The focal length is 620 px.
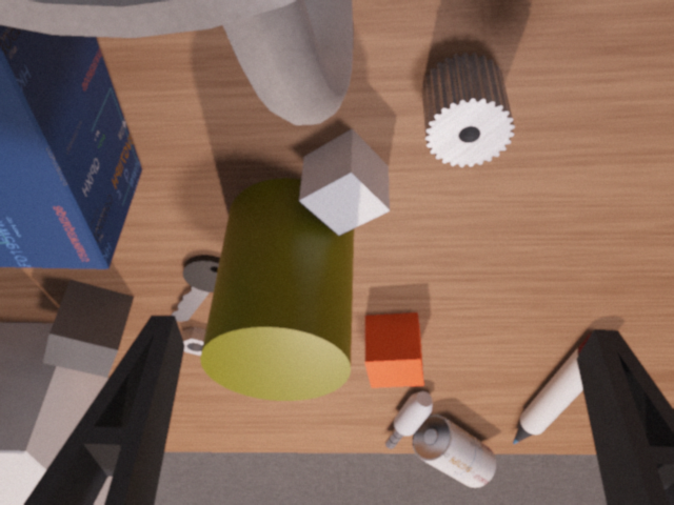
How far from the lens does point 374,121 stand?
0.189 m

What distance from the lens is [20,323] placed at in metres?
0.286

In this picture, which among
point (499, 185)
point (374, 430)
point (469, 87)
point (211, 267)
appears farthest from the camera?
point (374, 430)

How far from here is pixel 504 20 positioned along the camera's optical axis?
0.162 metres

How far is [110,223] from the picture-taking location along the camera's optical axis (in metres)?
0.181

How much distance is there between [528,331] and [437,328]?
0.041 meters

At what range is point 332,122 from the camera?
7.49 inches

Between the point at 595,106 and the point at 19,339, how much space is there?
25.4cm

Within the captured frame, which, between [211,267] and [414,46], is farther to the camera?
[211,267]

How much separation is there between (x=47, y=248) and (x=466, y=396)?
9.02 inches

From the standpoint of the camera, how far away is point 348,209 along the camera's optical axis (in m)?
0.191

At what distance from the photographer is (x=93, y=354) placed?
253 mm

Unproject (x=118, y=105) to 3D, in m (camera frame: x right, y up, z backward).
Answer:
(-0.066, 0.044, -0.186)

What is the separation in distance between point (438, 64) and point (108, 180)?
0.100 metres

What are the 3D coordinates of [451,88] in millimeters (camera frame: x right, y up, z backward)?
(30, 43, -162)

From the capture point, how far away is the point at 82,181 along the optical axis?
163 mm
